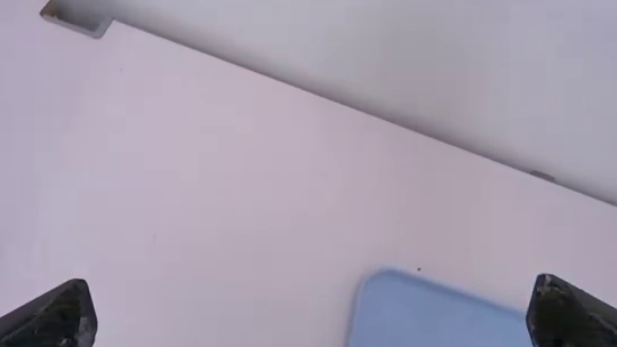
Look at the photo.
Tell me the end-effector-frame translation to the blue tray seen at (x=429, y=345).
10.6 cm right, then 27.0 cm down, then 21.0 cm forward
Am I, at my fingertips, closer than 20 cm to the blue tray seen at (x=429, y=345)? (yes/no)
No
